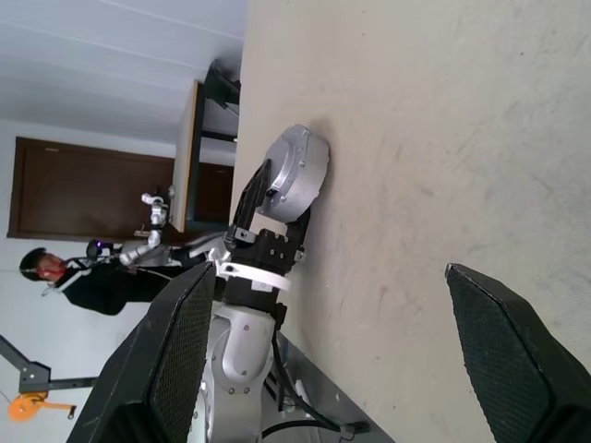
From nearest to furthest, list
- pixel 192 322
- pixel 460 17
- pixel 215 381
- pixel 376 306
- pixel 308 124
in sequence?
1. pixel 192 322
2. pixel 460 17
3. pixel 376 306
4. pixel 215 381
5. pixel 308 124

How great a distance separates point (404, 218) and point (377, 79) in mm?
107

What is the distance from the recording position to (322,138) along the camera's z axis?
12.70 inches

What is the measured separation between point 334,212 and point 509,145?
157mm

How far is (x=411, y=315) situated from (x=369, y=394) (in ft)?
0.240

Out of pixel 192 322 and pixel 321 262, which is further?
pixel 321 262

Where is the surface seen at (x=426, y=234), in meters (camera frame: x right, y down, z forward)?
(0.076, 0.008, 0.209)

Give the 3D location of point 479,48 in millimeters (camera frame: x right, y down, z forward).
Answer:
(94, -88, 183)

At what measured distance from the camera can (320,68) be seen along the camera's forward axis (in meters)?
0.353

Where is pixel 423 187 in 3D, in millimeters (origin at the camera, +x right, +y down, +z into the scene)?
(76, -19, 214)

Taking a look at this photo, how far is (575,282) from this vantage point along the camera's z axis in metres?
0.135

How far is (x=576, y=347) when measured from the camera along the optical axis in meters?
0.134

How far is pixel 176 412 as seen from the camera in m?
0.070

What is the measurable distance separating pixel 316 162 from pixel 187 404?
0.255m

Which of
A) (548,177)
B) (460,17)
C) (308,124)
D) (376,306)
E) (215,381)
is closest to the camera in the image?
(548,177)

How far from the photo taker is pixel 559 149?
0.144 meters

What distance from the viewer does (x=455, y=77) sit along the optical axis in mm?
196

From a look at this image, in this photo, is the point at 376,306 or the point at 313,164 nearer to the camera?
the point at 376,306

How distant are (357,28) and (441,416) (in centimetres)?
28.1

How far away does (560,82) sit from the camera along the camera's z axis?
146 mm

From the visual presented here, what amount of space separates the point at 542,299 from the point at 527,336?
93mm

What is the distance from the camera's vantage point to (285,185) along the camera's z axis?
0.317 m
